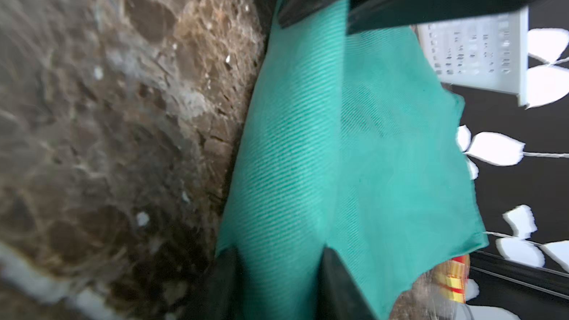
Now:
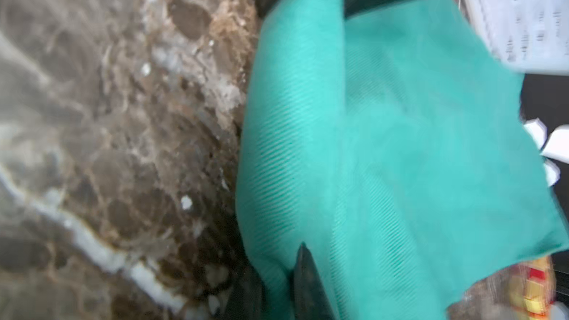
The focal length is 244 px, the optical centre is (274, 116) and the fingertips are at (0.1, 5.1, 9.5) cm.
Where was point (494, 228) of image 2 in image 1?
[433, 231]
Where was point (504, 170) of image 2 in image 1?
[444, 181]
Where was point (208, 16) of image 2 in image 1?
[172, 17]
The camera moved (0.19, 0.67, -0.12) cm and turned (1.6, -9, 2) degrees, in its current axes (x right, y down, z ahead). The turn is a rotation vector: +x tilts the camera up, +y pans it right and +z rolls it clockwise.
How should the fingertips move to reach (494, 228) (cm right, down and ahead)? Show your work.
In image 1: (433, 231)
Lens distortion: small, but non-square pixels can throw off triangulation
Depth by eye ≈ 20.9 cm
Right of the camera ≈ 19.0 cm
Down from the camera ≈ 9.0 cm
From the fingertips = (right, down, depth) - fingertips = (19.0, 9.0, 20.9) - (0.1, 5.1, 9.5) = (18.9, 3.9, 11.4) cm
Between the fingers? no
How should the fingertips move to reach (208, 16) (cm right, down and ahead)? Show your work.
In image 1: (172, 17)
Lens distortion: small
With the camera's turn undone = (172, 17) rotated by (-1.6, 9, -2) degrees = (212, 32)
Disparity in y = 32 - 16 = 16 px
Pixels from centre = 32 - 116 = -84 px
Depth = (focal length · move down - pixels from centre · move ahead) / disparity = (244 · 0.67 - (-84) · (-0.12)) / 16 = (163.48 - 10.08) / 16 = 153.4 / 16 = 9.6 cm
Right of the camera ≈ -2.6 cm
Down from the camera ≈ -3.6 cm
From the fingertips = (right, down, depth) - fingertips = (-2.6, -3.6, 9.6) - (0.1, 5.1, 9.5) = (-2.7, -8.7, 0.1) cm
Between the fingers? no
